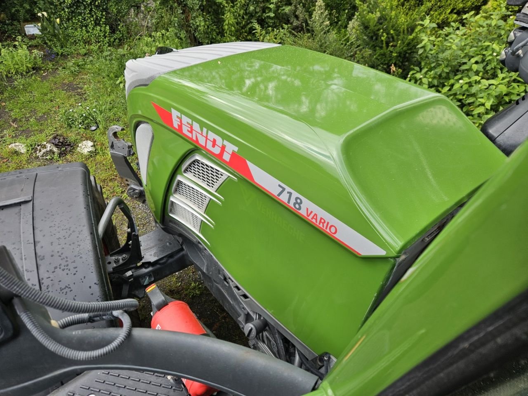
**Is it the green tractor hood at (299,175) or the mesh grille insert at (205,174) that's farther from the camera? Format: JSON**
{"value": "mesh grille insert"}

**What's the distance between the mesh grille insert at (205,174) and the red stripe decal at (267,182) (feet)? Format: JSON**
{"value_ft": 1.4}

